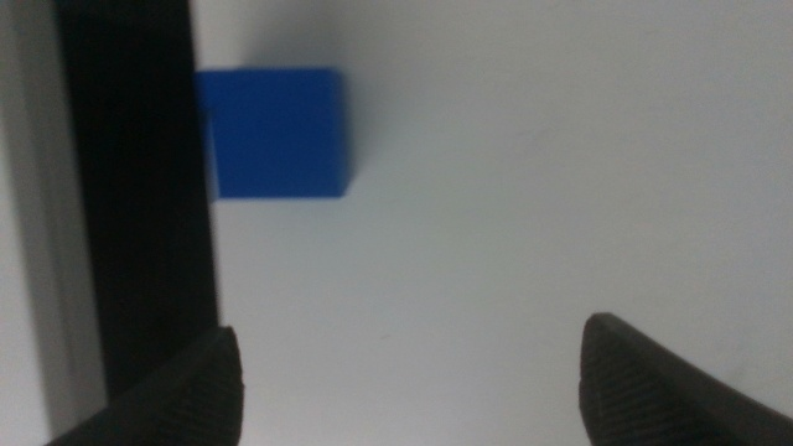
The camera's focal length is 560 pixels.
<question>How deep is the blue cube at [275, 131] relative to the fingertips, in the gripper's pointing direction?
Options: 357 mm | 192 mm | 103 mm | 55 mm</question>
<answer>103 mm</answer>
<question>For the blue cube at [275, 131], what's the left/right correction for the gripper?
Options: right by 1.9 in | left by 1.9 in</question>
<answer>left by 1.9 in</answer>
